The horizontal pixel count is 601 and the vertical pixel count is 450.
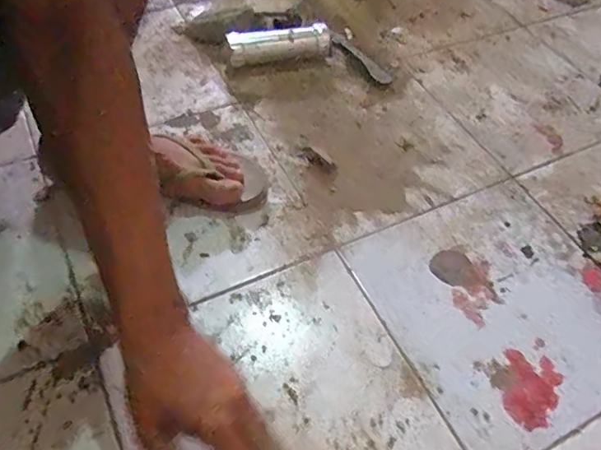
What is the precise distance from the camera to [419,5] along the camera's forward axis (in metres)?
0.987

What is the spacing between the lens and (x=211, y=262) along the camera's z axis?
60.0 centimetres

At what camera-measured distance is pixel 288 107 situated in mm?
781

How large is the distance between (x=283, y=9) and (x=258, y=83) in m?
0.237

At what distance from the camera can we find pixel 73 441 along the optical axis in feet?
1.546

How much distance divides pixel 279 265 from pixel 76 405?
0.854ft

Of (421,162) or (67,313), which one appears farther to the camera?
(421,162)

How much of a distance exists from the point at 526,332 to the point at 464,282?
8.7 cm

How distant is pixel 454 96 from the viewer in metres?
0.829

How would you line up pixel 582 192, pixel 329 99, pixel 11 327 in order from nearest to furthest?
pixel 11 327 → pixel 582 192 → pixel 329 99

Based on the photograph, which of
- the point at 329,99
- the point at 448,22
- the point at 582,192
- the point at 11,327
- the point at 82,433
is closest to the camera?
the point at 82,433

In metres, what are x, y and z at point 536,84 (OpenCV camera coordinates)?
(0.400, -0.239, 0.851)

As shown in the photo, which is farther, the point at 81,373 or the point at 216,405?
the point at 81,373

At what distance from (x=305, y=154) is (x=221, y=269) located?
22.0cm

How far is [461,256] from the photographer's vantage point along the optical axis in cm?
63.8

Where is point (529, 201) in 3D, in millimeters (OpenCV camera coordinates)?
(319, -33, 699)

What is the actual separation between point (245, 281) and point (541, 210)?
1.375ft

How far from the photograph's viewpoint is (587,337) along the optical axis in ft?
1.898

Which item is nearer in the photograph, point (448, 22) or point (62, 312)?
point (62, 312)

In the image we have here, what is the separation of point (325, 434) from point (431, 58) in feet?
2.201

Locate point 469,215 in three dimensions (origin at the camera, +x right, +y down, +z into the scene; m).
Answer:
(0.228, -0.012, 0.676)

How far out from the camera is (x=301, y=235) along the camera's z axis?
637 mm

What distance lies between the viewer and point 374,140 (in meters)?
0.753
